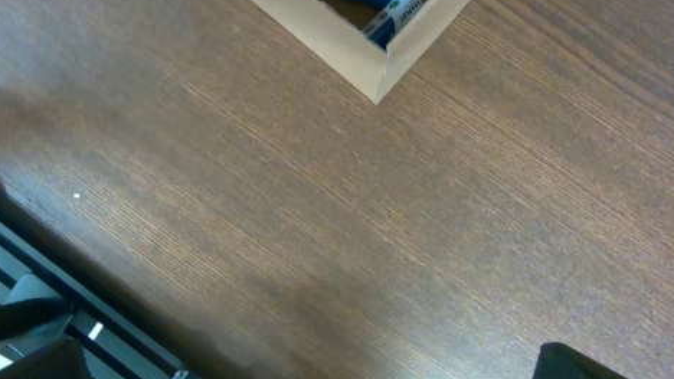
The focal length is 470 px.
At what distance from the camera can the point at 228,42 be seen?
1.119ft

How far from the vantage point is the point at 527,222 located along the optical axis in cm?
32.5

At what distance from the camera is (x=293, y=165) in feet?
1.091

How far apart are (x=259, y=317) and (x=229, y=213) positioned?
7.6 centimetres

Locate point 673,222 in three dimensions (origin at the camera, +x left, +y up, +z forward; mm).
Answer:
(-224, -22, 322)

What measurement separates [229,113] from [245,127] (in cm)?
1.6

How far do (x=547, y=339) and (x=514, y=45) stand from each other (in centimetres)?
20.3

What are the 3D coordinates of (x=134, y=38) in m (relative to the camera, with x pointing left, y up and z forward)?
(0.153, 0.114, 0.344)

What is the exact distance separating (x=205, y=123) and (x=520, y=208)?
230 mm

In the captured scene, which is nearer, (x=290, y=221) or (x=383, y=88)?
(x=383, y=88)

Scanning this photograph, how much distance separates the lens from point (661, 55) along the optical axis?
331 mm

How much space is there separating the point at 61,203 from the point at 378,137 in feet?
0.782

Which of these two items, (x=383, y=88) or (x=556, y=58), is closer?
(x=383, y=88)

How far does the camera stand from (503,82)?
33.2 cm

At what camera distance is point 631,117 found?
1.075 feet

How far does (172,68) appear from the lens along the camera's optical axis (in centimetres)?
34.1

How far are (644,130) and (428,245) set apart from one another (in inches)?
6.54

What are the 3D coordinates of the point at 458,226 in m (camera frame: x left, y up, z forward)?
(-0.083, -0.026, 0.326)

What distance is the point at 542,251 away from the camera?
323mm

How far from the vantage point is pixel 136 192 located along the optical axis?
33.4 cm
